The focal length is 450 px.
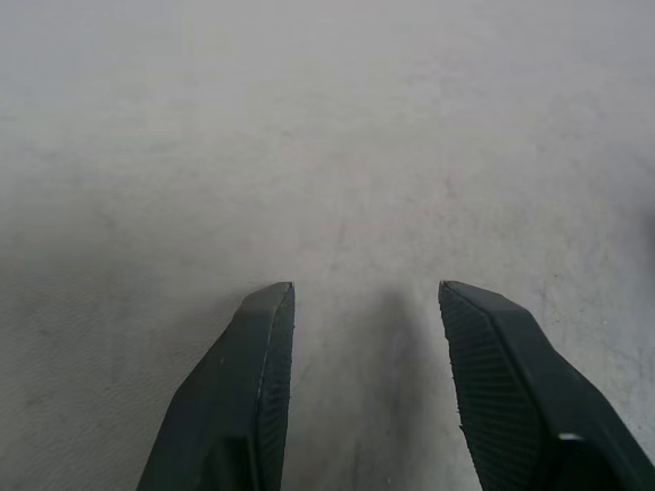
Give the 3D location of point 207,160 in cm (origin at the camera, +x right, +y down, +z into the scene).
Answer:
(-3.8, -2.7, 14.2)

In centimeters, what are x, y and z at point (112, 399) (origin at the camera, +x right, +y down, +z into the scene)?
(-4.6, 3.3, 9.3)

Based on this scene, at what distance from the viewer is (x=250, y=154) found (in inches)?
5.75

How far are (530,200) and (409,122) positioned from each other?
46 millimetres

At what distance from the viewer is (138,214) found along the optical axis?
0.413 feet

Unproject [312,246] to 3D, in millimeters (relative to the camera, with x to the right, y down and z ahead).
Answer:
(-4, 0, 127)

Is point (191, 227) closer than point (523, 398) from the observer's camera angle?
No

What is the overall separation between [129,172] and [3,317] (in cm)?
5.5

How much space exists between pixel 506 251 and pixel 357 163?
5.6 cm

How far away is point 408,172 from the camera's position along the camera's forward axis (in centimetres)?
14.7

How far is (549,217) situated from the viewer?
0.453 feet

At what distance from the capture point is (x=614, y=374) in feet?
0.342

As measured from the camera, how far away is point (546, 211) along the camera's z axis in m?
0.139

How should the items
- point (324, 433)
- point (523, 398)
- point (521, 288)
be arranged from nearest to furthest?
1. point (523, 398)
2. point (324, 433)
3. point (521, 288)

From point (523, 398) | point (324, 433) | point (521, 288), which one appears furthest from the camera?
point (521, 288)

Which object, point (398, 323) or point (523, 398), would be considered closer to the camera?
point (523, 398)

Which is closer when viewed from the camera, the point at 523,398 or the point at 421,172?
the point at 523,398

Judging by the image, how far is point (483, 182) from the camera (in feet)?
0.463

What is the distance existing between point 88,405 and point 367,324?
6.6 cm

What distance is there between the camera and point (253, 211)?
0.432ft

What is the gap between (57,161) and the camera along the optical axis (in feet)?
0.438

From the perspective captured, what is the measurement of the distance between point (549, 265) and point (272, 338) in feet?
0.285

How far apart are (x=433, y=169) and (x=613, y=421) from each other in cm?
9.6
